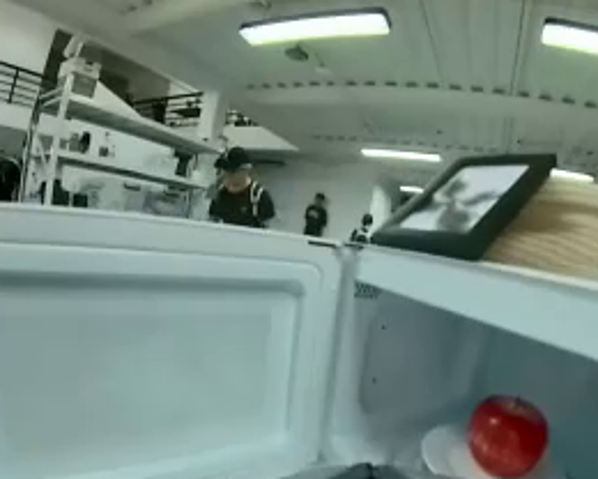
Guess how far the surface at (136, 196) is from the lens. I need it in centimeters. 362.4 centimeters from the camera.
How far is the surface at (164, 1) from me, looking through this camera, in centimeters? Maybe 261.6 centimeters.
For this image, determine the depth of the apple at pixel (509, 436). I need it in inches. Somewhere near 9.6 inches.
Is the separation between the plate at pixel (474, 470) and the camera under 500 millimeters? yes
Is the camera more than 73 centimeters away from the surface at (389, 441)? no
